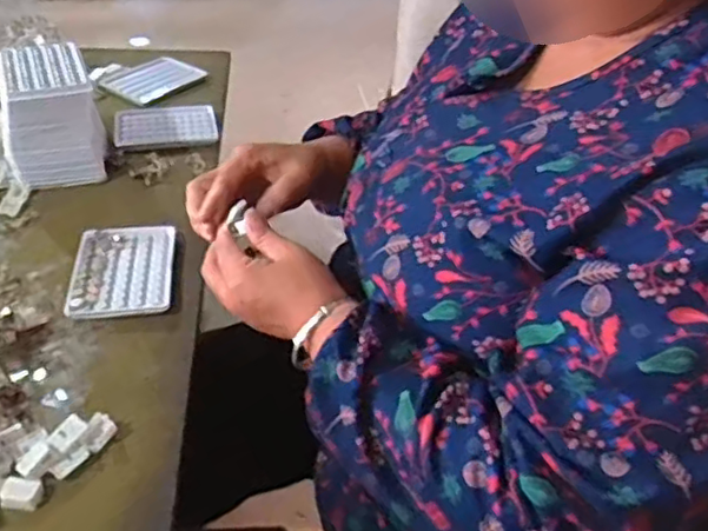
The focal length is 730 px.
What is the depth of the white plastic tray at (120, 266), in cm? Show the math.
Endpoints: (71, 273), (174, 272)
Actual size ≈ 10.4 cm
Size in pixels = √((174 - 71)² + (273 - 272)²) = 103 px
Depth = focal length × actual size / size in pixels = 730 × 10.4 / 103 = 73.7 cm
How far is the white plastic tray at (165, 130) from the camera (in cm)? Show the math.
Endpoints: (112, 131), (218, 123)
Actual size ≈ 14.0 cm
Size in pixels = √((218 - 112)² + (131 - 123)²) = 106 px
Depth = focal length × actual size / size in pixels = 730 × 14.0 / 106 = 96.4 cm
